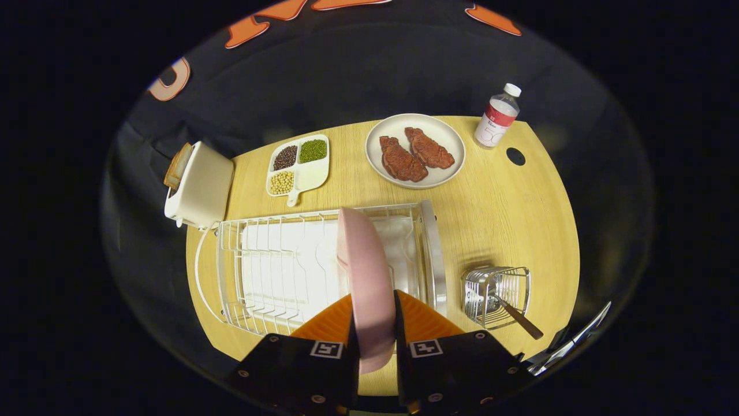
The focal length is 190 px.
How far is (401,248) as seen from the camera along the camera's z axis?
0.294 metres

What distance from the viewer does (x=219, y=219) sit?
34.4cm

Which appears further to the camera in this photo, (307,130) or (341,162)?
(307,130)

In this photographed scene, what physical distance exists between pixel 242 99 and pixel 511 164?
69.2cm

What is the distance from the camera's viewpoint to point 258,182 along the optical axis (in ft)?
1.248

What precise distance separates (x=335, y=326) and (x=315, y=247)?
0.235 metres

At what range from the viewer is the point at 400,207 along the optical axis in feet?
0.824

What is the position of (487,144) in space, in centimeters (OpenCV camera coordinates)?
(23.6, -17.1, 31.8)

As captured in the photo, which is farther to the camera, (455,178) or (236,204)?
(236,204)

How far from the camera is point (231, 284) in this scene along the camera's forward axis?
0.312 meters

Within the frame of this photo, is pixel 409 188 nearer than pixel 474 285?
No

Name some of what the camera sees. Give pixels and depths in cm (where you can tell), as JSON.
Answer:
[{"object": "spoon", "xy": [514, 315]}, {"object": "toaster", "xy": [201, 185]}, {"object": "bottle", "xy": [496, 118], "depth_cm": 24.3}, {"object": "bread", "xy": [178, 164]}, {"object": "white dish rack", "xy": [277, 266], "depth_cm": 31.1}, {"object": "pink plate", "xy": [365, 277], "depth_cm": 10.5}]

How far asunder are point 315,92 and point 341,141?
0.567 ft

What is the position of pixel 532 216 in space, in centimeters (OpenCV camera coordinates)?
(31.8, 0.2, 28.5)

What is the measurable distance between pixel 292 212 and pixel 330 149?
0.567 ft

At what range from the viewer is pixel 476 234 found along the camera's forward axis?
295 mm

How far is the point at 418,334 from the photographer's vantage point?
0.079m

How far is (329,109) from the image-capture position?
412mm
